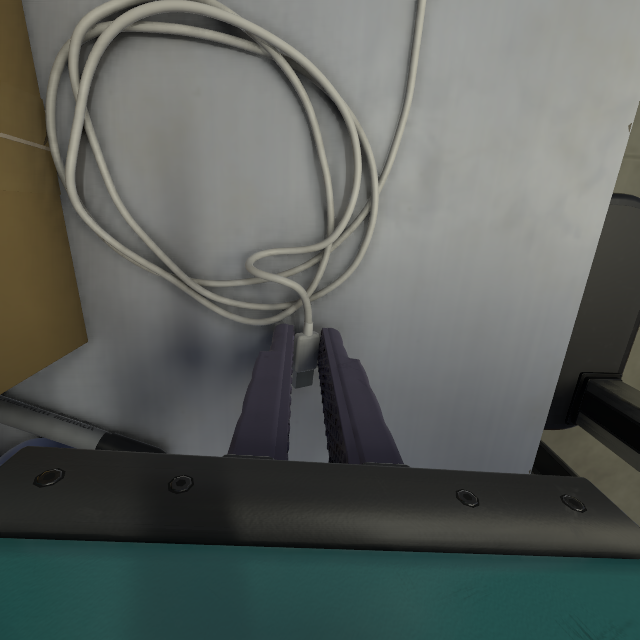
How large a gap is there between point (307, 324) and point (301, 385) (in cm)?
4.0

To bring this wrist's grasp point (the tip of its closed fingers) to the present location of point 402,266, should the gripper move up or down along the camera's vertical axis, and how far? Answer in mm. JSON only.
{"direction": "up", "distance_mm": 50}

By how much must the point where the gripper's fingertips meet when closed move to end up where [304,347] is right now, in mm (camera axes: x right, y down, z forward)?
(0, 1, -12)

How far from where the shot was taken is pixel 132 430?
0.244 m

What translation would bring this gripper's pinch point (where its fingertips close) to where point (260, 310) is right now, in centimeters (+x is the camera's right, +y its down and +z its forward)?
(-3.1, -2.1, 1.4)

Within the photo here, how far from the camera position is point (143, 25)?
0.168 metres

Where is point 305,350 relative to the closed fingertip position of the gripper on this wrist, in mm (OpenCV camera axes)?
(0, 3, -10)

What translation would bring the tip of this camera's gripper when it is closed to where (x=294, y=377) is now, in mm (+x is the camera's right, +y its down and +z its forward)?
(-7, 20, -3)

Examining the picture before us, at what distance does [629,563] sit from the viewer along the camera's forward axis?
0.060 meters

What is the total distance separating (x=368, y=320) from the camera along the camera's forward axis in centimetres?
22.8

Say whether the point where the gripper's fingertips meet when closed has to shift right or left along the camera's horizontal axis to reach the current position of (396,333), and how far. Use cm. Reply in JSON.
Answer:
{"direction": "right", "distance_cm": 6.1}

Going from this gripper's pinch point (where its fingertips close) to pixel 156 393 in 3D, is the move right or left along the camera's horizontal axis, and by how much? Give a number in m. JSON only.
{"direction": "left", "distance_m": 0.106}

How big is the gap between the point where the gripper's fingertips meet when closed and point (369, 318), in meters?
0.049

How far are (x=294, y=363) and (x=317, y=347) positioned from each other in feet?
0.055

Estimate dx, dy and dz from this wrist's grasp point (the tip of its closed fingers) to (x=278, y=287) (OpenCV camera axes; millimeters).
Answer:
(-18, -36, 10)

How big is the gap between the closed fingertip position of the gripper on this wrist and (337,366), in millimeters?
59

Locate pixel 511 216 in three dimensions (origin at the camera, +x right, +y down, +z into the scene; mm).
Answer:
(121, -65, 212)

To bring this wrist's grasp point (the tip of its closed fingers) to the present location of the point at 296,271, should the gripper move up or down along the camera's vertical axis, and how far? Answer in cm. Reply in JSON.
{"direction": "up", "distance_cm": 4.5}

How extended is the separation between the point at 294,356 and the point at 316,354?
1.4 centimetres

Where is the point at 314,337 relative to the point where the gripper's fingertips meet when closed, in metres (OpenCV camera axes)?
(0.005, -0.005, -0.010)
